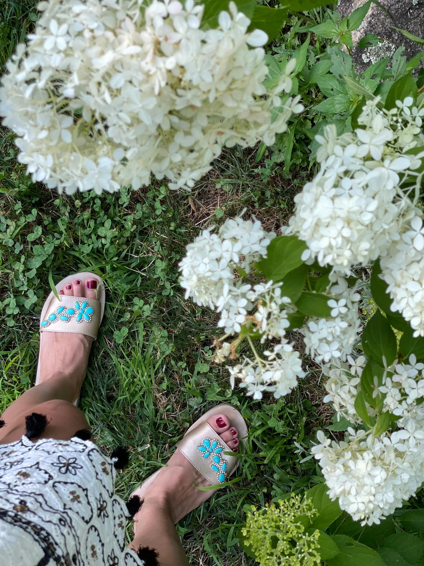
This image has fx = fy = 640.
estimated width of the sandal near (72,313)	4.1 in
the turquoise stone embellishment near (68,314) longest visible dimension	3.6 in
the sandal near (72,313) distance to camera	44.3 in
